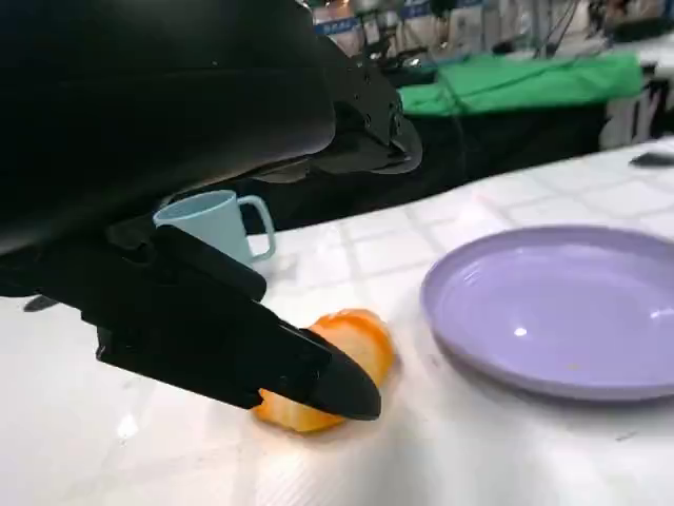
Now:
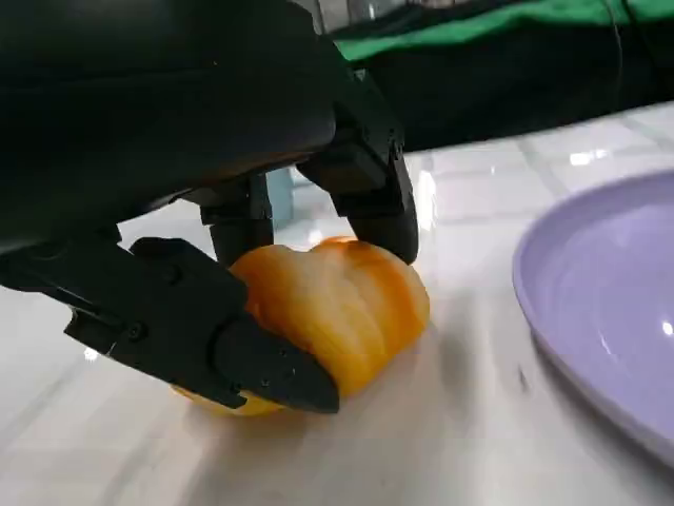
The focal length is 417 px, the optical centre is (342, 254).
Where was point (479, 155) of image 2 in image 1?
[379, 221]
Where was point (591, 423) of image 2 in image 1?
[467, 375]
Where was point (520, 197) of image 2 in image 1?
[413, 253]
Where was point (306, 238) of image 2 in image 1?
[272, 297]
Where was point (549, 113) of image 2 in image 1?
[419, 178]
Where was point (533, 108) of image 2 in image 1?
[408, 175]
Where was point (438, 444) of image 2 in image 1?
[399, 400]
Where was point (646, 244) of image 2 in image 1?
[485, 279]
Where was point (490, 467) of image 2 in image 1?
[426, 404]
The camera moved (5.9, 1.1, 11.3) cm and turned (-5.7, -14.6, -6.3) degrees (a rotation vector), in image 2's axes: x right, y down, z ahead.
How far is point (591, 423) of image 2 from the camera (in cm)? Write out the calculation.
Same point in image 1: (467, 375)
Lens distortion: small
With the camera's turn undone = (467, 375) rotated by (5.7, 14.6, 6.3) degrees = (576, 362)
Parallax in y = 362 - 423 = -61 px
Pixels from centre = 362 - 254 = 108 px
Depth = (focal length * move down - pixels from centre * move ahead) / parallax = (417 * 1.1 - 108 * 11.3) / (-61) = (458.7 - 1220.4) / (-61) = -761.7 / (-61) = 12.5 cm
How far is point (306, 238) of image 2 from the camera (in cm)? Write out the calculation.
Same point in image 1: (272, 297)
Lens distortion: small
With the camera's turn undone = (272, 297) rotated by (5.7, 14.6, 6.3) degrees = (377, 253)
Parallax in x = 377 - 306 = 71 px
Pixels from centre = 377 - 342 = 35 px
Depth = (focal length * move right - pixels from centre * move ahead) / parallax = (417 * 5.9 - 35 * 11.3) / 71 = (2460.3 - 395.5) / 71 = 2064.8 / 71 = 29.1 cm
